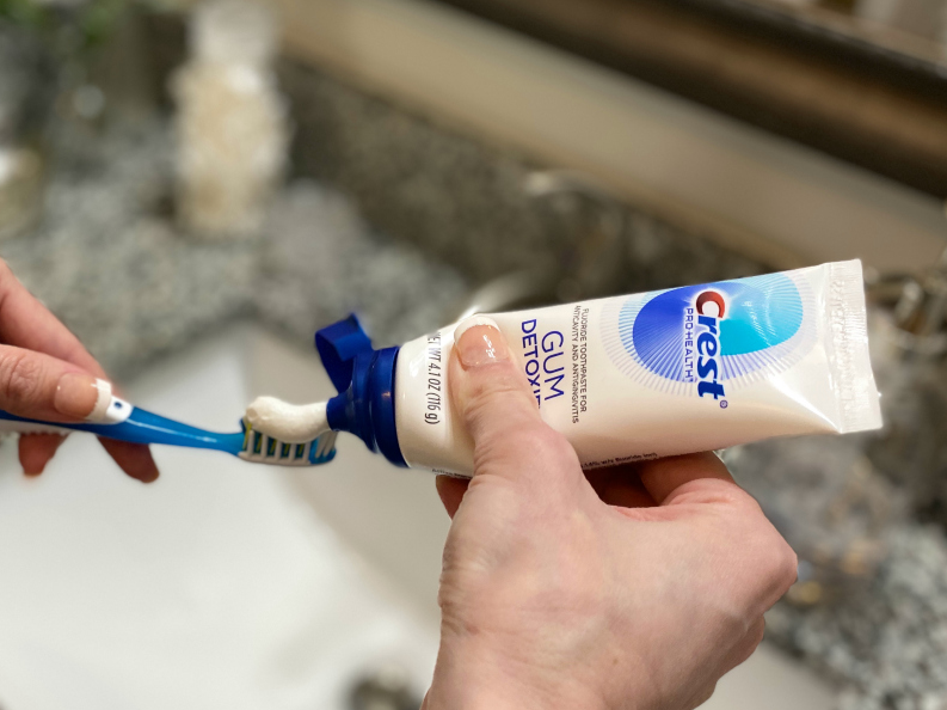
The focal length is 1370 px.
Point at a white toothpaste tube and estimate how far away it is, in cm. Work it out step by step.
Position in the image: (632, 372)
Edge pixels: (331, 403), (868, 347)
Size in pixels = √((868 - 331)² + (403 - 347)²) = 540 px
Actual size ≈ 15.1 cm
Depth = focal length · actual size / size in pixels = 1370 · 15.1 / 540 = 38.3 cm
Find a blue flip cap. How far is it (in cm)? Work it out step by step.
Position in the image: (361, 386)
Edge pixels: (338, 320), (394, 464)
Size in pixels = √((394 - 338)² + (464 - 320)²) = 155 px
Actual size ≈ 4.6 cm
Depth = focal length · actual size / size in pixels = 1370 · 4.6 / 155 = 40.7 cm
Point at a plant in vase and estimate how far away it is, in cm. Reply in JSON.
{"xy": [122, 1], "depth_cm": 70.0}
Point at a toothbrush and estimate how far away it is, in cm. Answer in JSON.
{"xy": [114, 422], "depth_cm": 44.1}
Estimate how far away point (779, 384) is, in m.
0.371
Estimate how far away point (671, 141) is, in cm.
59.8
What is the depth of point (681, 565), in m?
0.367
